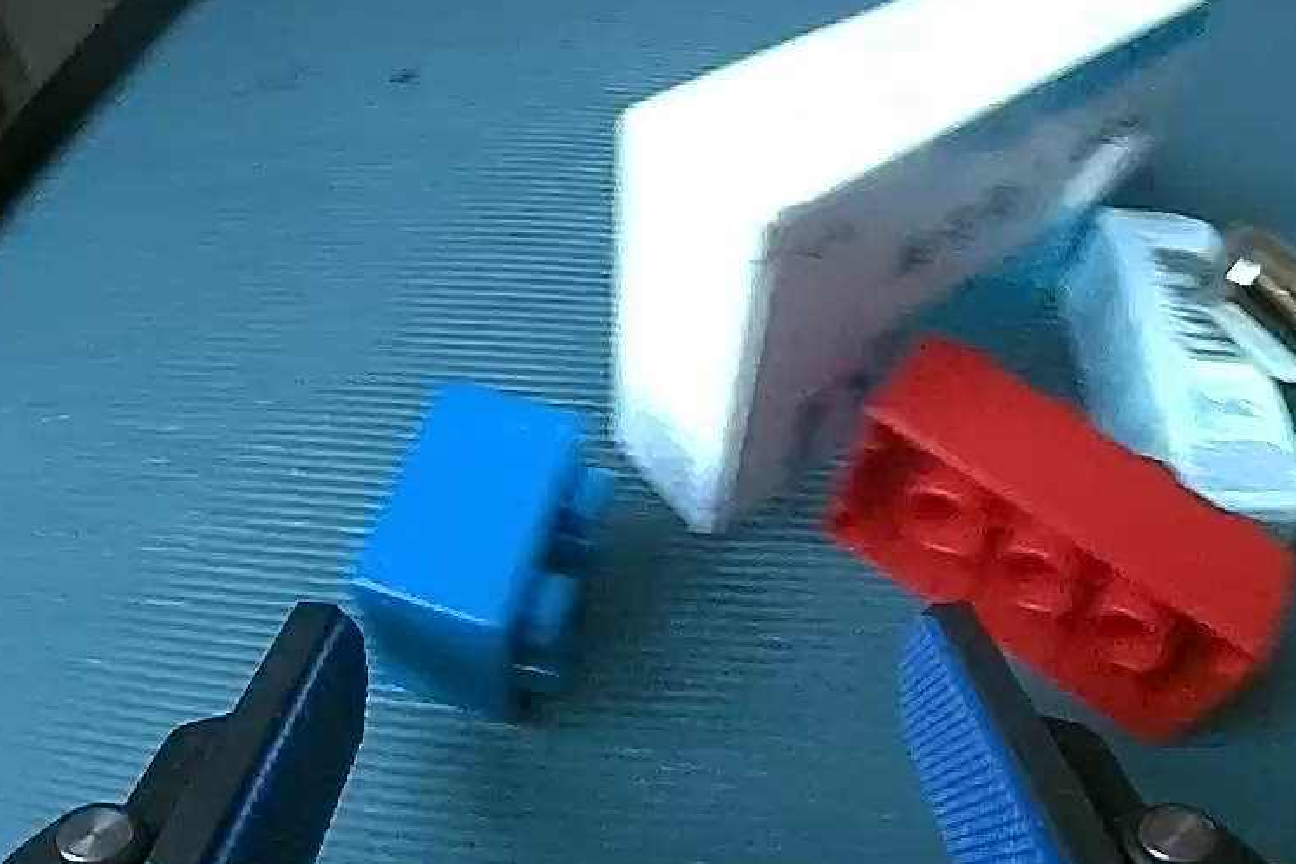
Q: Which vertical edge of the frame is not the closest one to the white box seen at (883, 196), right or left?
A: Left.
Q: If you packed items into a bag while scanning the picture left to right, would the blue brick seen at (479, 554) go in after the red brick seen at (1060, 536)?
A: No.
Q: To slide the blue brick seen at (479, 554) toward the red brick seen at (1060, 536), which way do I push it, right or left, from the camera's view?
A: Right.
